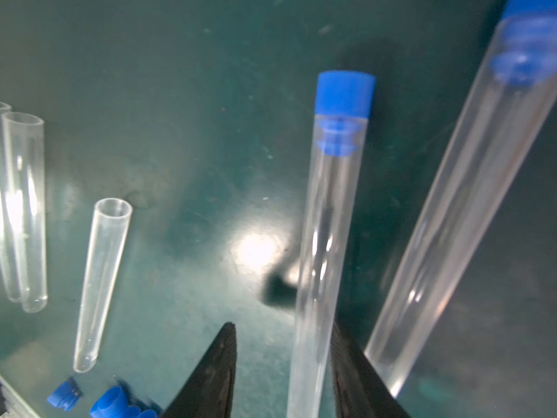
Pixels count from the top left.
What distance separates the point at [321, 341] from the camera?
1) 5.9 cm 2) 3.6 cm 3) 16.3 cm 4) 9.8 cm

4)

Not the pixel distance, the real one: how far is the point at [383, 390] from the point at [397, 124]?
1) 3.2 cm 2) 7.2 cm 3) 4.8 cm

2)

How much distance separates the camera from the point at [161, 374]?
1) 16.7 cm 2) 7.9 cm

1)

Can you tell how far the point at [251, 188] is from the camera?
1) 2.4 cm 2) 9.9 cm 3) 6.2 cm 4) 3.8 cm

2)

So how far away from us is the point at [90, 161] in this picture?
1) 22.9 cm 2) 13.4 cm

2)

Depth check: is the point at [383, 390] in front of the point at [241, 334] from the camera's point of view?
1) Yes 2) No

1)

